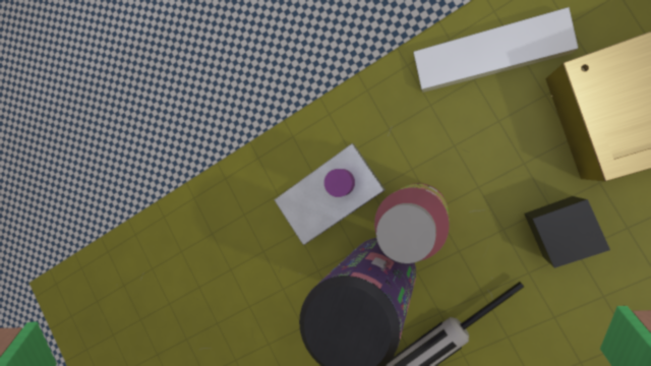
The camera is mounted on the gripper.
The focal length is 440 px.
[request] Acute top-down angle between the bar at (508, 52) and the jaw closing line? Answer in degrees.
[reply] 11 degrees
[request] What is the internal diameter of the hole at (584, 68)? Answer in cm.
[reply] 0.5 centimetres
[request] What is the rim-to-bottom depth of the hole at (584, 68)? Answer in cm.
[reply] 0.9 centimetres
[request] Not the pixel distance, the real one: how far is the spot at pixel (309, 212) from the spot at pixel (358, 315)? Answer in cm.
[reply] 14.5 centimetres
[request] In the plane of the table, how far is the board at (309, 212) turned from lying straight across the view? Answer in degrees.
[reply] 35 degrees
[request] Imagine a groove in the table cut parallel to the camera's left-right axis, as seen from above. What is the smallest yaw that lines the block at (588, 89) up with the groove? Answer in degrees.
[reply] 18 degrees
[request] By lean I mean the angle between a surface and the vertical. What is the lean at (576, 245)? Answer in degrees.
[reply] 90 degrees
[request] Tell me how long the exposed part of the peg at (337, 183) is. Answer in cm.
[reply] 1.3 centimetres
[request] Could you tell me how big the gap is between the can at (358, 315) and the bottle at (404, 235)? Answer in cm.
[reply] 0.7 centimetres
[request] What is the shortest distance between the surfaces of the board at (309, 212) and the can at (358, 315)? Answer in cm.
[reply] 2.5 centimetres
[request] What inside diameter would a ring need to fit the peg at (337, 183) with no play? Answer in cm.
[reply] 2.2 centimetres
